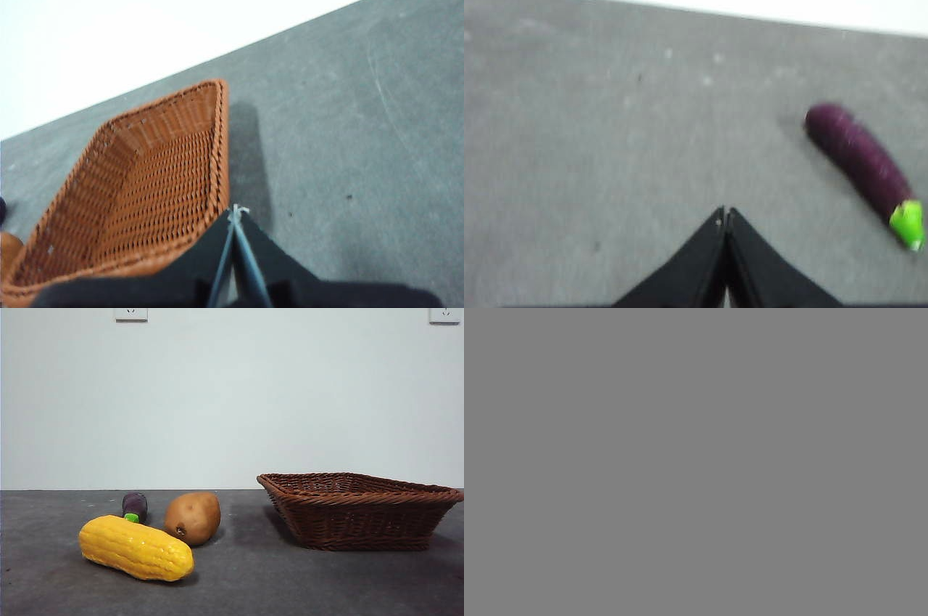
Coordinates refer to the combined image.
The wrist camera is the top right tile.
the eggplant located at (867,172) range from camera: 0.357 metres
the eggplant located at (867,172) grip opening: 0.041 metres
